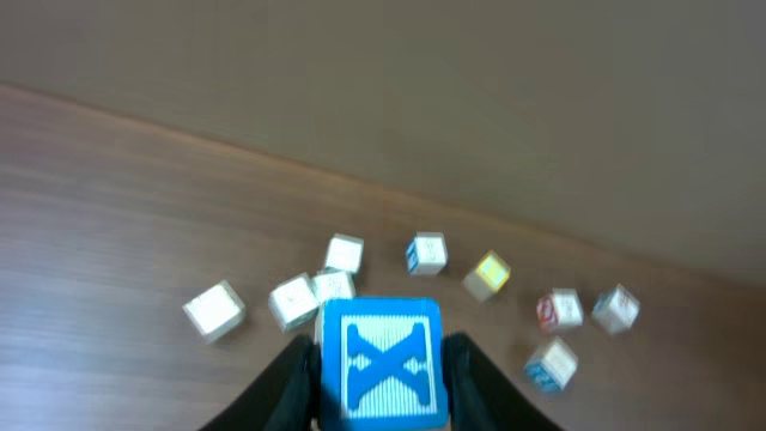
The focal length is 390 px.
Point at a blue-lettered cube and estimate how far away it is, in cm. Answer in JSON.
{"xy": [384, 393], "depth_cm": 8.8}
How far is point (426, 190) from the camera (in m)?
0.453
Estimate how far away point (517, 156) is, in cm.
39.1
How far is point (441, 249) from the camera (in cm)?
39.6
